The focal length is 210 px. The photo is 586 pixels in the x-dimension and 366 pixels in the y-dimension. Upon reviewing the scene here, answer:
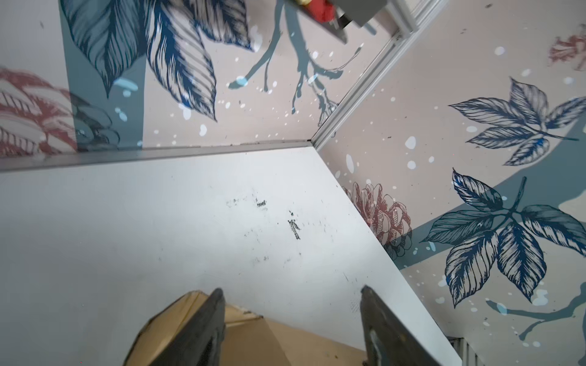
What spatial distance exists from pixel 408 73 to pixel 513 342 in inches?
27.99

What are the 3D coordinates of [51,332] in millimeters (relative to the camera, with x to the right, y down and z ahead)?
(-245, 147, 210)

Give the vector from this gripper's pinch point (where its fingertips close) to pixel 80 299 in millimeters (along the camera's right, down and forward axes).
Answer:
(-238, 78, 139)

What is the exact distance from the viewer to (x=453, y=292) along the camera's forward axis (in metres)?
0.594

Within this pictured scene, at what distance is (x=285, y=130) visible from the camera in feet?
2.146

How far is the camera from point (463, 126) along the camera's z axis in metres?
0.520

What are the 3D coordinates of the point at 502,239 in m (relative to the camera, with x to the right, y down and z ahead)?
(0.517, 0.140, 0.506)

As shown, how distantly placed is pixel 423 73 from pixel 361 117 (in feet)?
0.643

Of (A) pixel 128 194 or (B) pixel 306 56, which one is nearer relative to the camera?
(A) pixel 128 194

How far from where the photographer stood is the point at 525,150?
0.457m

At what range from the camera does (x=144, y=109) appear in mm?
352

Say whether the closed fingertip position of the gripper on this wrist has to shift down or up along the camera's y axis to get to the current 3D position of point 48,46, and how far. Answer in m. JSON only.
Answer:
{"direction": "up", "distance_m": 0.193}

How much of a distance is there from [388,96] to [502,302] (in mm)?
591

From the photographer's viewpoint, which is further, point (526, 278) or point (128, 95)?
point (526, 278)

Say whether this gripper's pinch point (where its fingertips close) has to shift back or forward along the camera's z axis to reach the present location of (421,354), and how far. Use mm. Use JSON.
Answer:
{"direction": "back", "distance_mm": 34}

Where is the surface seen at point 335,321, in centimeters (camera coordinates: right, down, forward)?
(8.5, 25.7, 39.8)

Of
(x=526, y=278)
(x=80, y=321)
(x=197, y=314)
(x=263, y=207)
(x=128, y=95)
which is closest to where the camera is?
(x=197, y=314)

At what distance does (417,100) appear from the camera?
0.579 metres

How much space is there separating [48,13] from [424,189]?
0.775 metres

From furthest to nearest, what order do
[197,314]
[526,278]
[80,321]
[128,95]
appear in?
[526,278]
[128,95]
[80,321]
[197,314]

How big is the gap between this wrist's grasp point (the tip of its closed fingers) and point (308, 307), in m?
0.339

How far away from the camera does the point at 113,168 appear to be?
331mm

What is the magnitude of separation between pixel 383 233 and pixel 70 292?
0.737 m

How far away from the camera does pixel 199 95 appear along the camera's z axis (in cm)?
39.6

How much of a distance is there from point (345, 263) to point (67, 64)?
58.1 centimetres

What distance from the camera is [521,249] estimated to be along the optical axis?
19.20 inches

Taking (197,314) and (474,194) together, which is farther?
(474,194)
